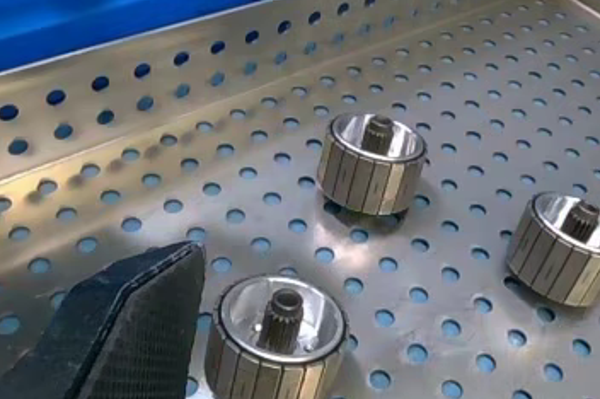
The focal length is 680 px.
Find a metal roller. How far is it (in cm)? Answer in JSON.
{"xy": [570, 246], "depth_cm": 20.5}
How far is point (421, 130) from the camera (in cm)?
27.7
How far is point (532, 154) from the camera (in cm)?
27.5
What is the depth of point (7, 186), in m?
0.220
